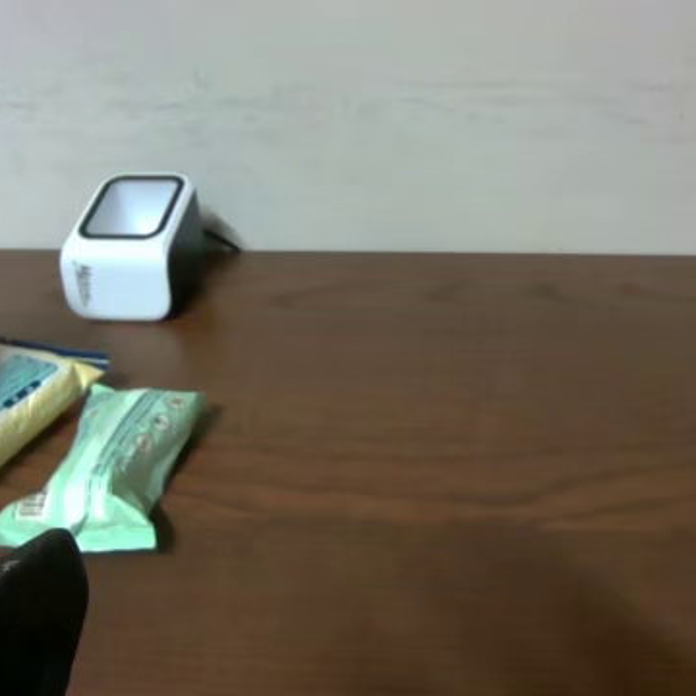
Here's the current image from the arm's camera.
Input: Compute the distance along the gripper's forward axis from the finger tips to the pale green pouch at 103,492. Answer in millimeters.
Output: 158 mm forward.
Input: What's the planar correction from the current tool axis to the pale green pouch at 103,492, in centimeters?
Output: Go 13.0 cm to the left and 10.8 cm down.
